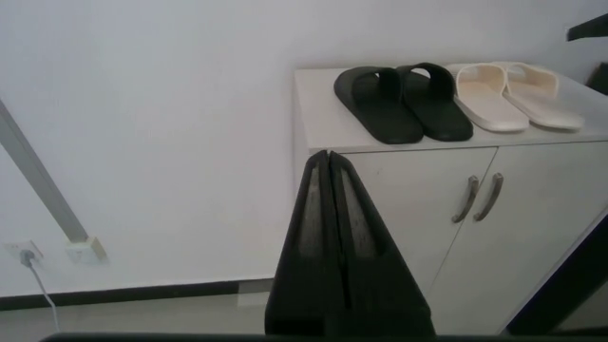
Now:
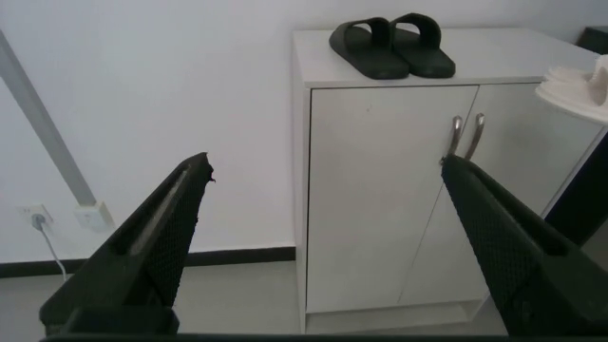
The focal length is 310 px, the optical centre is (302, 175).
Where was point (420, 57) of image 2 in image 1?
[434, 115]
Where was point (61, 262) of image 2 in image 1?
[49, 296]
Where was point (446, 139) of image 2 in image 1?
[460, 197]
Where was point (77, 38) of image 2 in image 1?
[67, 78]
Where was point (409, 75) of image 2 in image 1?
[424, 138]
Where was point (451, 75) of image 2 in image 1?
[469, 138]
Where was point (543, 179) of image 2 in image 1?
[561, 231]
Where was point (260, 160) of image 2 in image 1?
[260, 196]
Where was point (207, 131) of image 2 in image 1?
[204, 169]
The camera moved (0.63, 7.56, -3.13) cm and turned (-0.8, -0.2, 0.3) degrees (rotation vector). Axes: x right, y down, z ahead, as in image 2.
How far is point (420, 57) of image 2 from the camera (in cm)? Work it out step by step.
Same point in image 1: (434, 115)
Lens distortion: small
Without the rotation = (434, 115) rotated by (0.8, 0.2, -0.3) degrees = (435, 110)
Shift in y = 110 - 57 = 53 px
Pixels from centre = 110 - 175 = -65 px
Depth = (focal length × move down - pixels from centre × move ahead) / shift = (310 × 7.56 - (-65) × (-3.13)) / 53 = (2343.6 - 203.45) / 53 = 2140.15 / 53 = 40.4 cm
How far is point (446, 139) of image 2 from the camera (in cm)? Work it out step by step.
Same point in image 1: (460, 197)
Lens distortion: small
Without the rotation = (460, 197) rotated by (0.8, 0.2, -0.3) degrees = (461, 192)
Shift in y = 192 - 139 = 53 px
Pixels from centre = 192 - 175 = 17 px
Depth = (focal length × move down - pixels from centre × move ahead) / shift = (310 × 7.56 - 17 × (-3.13)) / 53 = (2343.6 - (-53.21)) / 53 = 2396.81 / 53 = 45.2 cm
